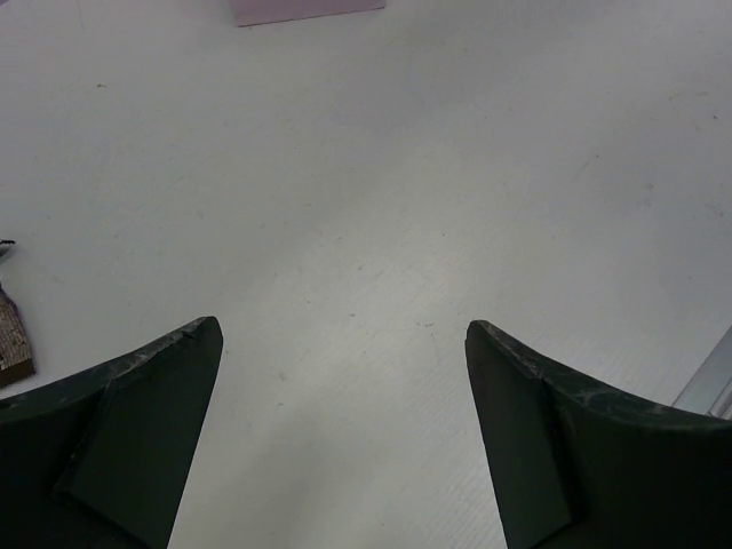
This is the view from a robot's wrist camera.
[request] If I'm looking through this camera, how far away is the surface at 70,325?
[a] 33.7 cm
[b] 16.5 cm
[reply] [a] 33.7 cm
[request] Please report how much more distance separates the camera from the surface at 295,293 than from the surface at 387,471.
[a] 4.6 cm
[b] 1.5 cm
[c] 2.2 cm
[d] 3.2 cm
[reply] [a] 4.6 cm
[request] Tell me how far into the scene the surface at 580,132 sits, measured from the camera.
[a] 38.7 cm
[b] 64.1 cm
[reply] [a] 38.7 cm
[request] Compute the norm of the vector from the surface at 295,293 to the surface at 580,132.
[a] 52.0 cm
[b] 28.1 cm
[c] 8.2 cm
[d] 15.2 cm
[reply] [b] 28.1 cm
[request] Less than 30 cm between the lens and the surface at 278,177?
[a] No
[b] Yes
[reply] [a] No
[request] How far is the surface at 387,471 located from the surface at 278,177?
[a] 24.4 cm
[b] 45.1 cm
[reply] [a] 24.4 cm
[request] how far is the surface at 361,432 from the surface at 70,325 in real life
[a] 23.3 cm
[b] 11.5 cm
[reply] [a] 23.3 cm
